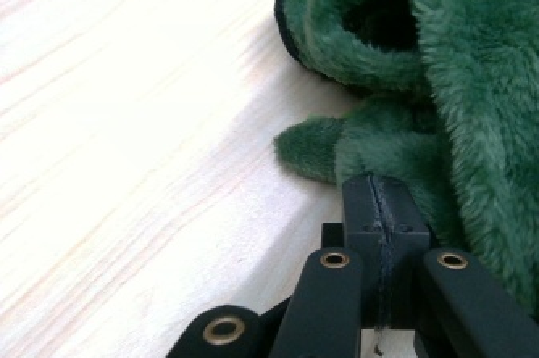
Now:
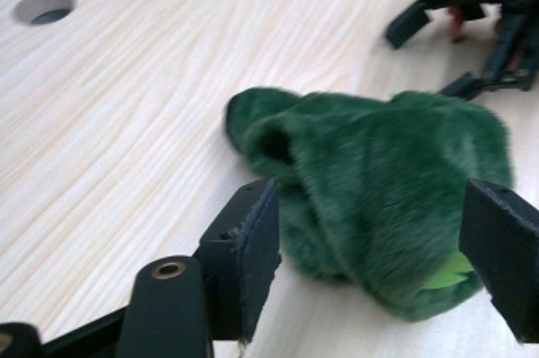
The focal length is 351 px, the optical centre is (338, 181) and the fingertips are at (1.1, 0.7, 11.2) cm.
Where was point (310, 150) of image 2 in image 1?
[454, 9]
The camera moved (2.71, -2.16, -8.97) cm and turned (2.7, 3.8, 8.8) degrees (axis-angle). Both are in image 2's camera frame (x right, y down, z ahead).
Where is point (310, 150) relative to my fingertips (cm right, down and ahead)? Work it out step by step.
In image 1: (454, 9)
Lens distortion: small
Without the rotation = (454, 9) rotated by (-2.7, -3.8, -8.8) degrees = (401, 18)
Parallax in y = 18 - 150 = -132 px
Pixels from centre = 18 - 181 = -163 px
Depth = (focal length × move down - pixels from centre × move ahead) / parallax = (351 × (-2.16) - (-163) × (-8.97)) / (-132) = (-758.16 - 1462.11) / (-132) = -2220.27 / (-132) = 16.8 cm
Right of the camera = (x - centre x) × depth / focal length = (310 - 338) × 16.8 / 351 = -1.3 cm
Down from the camera = (y - centre y) × depth / focal length = (150 - 181) × 16.8 / 351 = -1.5 cm
Offset = (right, down, depth) - fingertips = (-1.3, -1.5, 16.8) - (1.1, 0.7, 11.2) = (-2.4, -2.2, 5.6) cm
Between the fingers? no
